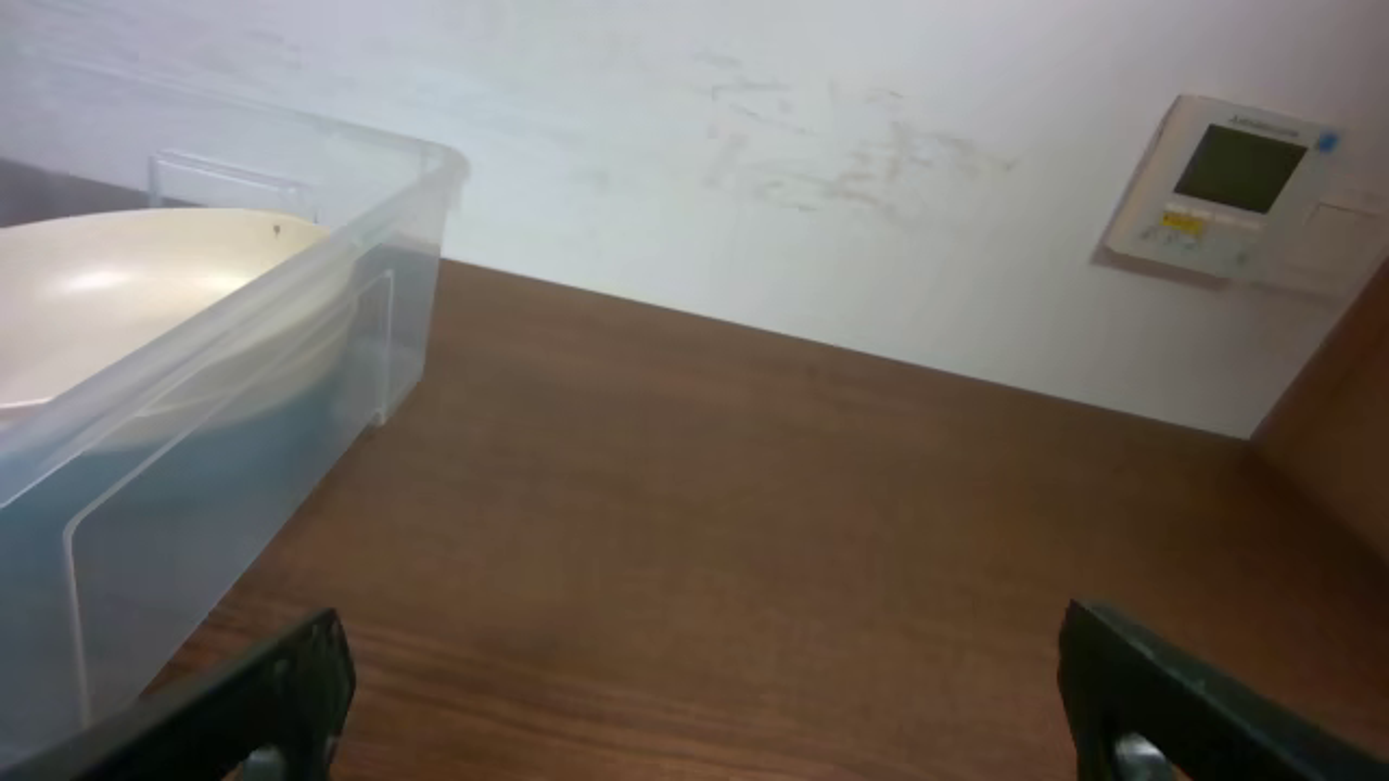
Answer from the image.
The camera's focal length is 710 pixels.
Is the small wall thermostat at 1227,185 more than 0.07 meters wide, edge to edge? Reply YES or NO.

YES

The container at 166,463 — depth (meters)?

0.215 meters

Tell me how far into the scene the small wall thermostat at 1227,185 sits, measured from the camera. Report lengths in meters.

0.557 meters

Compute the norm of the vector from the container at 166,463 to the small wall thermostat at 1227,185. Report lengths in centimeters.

70.9 centimeters

